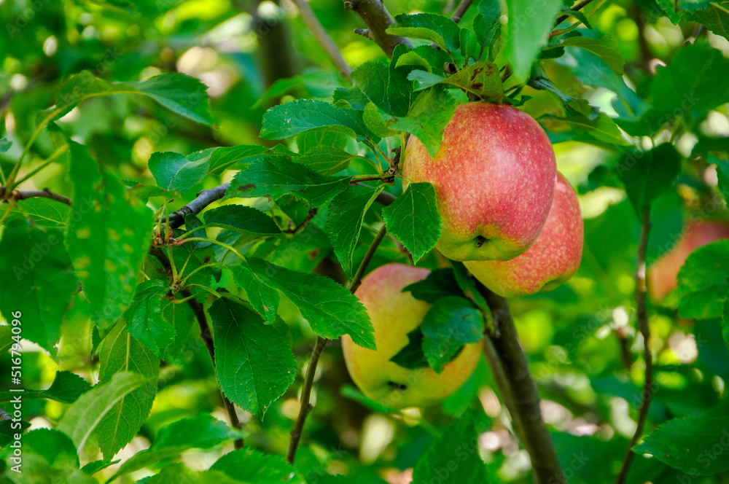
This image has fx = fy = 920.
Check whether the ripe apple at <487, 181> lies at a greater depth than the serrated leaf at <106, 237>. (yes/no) yes
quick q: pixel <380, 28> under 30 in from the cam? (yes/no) yes
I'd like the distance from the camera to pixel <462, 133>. approx. 18.2 in
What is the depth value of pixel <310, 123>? approx. 18.0 in
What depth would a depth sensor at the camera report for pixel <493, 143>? approx. 18.1 in
